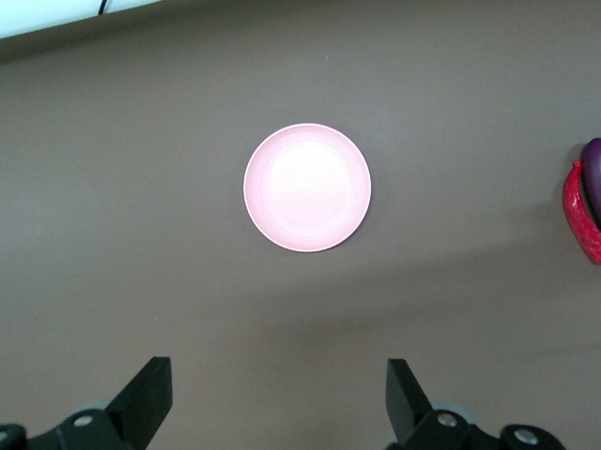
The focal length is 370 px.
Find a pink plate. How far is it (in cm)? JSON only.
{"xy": [307, 182], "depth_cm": 57.6}
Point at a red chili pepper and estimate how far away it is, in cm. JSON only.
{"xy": [583, 225], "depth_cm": 53.2}
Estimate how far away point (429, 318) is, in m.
0.580
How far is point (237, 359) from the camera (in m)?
0.615
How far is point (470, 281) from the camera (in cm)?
57.1
